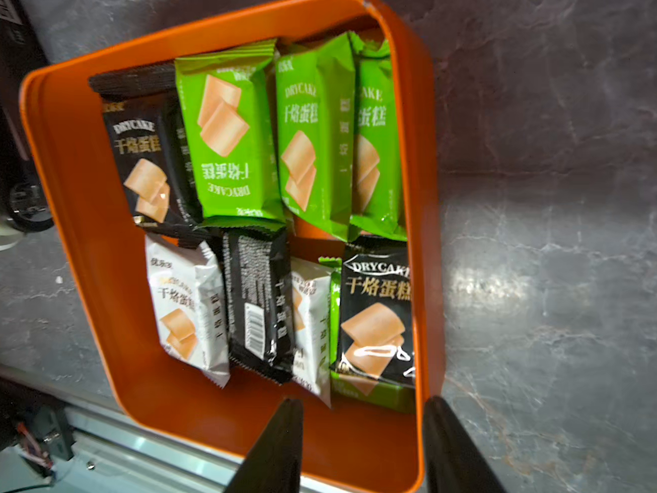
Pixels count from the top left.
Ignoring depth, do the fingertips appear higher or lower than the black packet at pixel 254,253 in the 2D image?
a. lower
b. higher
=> a
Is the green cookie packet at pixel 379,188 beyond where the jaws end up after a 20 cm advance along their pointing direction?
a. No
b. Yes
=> a
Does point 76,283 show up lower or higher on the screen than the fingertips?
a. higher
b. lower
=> a
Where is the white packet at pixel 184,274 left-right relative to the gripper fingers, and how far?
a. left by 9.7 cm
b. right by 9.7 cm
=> a
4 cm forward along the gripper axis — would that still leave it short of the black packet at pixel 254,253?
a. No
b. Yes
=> b
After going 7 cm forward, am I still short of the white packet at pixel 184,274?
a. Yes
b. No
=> a
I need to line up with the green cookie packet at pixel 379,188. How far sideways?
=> Right by 0.8 cm
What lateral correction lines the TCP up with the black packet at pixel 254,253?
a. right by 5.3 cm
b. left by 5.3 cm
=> b
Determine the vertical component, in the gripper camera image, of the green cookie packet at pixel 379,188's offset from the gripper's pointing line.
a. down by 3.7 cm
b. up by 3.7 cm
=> b
